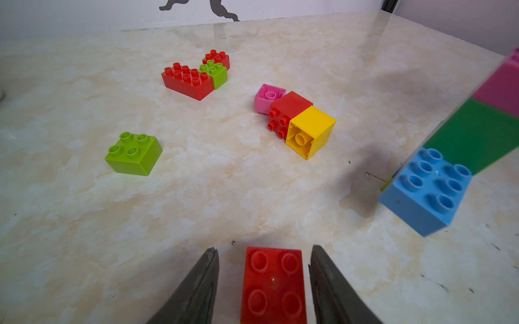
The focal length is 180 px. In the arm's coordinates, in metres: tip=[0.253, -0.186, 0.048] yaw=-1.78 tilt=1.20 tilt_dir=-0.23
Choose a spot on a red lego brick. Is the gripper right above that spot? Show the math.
Red lego brick: pixel (272, 297)
Going straight down, the gripper lands at: (261, 257)
Error right in the picture ~ 0.005 m
Error up in the picture ~ -0.016 m
Picture right, in the arm's axes = (cos(yaw), sin(yaw)) = (cos(-1.78), sin(-1.78)) = (-0.208, -0.978)
Picture up, in the arm's axes = (-sin(yaw), cos(yaw)) = (0.978, -0.208)
Move = error right * picture right + error up * picture up = 0.005 * (-0.208, -0.978) + (-0.016) * (0.978, -0.208) = (-0.017, -0.002) m
Target = tip + move = (0.253, -0.186) + (-0.017, -0.002) = (0.236, -0.188) m
Length of the move = sqrt((-0.017)**2 + (-0.002)**2) = 0.017 m
Lined up (within 0.02 m)? 0.017 < 0.02, so yes
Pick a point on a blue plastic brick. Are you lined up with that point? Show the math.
Blue plastic brick: pixel (424, 193)
Going straight down, the gripper lands at: (261, 257)
Error right in the picture ~ 0.095 m
Error up in the picture ~ 0.028 m
Picture right, in the arm's axes = (cos(yaw), sin(yaw)) = (cos(-1.78), sin(-1.78)) = (-0.208, -0.978)
Picture up, in the arm's axes = (-sin(yaw), cos(yaw)) = (0.978, -0.208)
Move = error right * picture right + error up * picture up = 0.095 * (-0.208, -0.978) + 0.028 * (0.978, -0.208) = (0.008, -0.099) m
Target = tip + move = (0.253, -0.186) + (0.008, -0.099) = (0.261, -0.285) m
Length of the move = sqrt(0.008**2 + (-0.099)**2) = 0.099 m
Lined up (within 0.02 m)? 0.099 >= 0.02, so no
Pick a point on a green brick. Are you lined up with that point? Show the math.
Green brick: pixel (132, 157)
Going straight down, the gripper lands at: (261, 257)
Error right in the picture ~ -0.110 m
Error up in the picture ~ 0.078 m
Picture right, in the arm's axes = (cos(yaw), sin(yaw)) = (cos(-1.78), sin(-1.78)) = (-0.208, -0.978)
Picture up, in the arm's axes = (-sin(yaw), cos(yaw)) = (0.978, -0.208)
Move = error right * picture right + error up * picture up = -0.110 * (-0.208, -0.978) + 0.078 * (0.978, -0.208) = (0.099, 0.091) m
Target = tip + move = (0.253, -0.186) + (0.099, 0.091) = (0.352, -0.095) m
Length of the move = sqrt(0.099**2 + 0.091**2) = 0.134 m
Lined up (within 0.02 m)? 0.134 >= 0.02, so no
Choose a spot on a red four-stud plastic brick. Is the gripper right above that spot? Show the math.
Red four-stud plastic brick: pixel (290, 105)
Going straight down, the gripper lands at: (261, 257)
Error right in the picture ~ 0.034 m
Error up in the picture ~ 0.144 m
Picture right, in the arm's axes = (cos(yaw), sin(yaw)) = (cos(-1.78), sin(-1.78)) = (-0.208, -0.978)
Picture up, in the arm's axes = (-sin(yaw), cos(yaw)) = (0.978, -0.208)
Move = error right * picture right + error up * picture up = 0.034 * (-0.208, -0.978) + 0.144 * (0.978, -0.208) = (0.134, -0.063) m
Target = tip + move = (0.253, -0.186) + (0.134, -0.063) = (0.387, -0.249) m
Length of the move = sqrt(0.134**2 + (-0.063)**2) = 0.148 m
Lined up (within 0.02 m)? 0.148 >= 0.02, so no
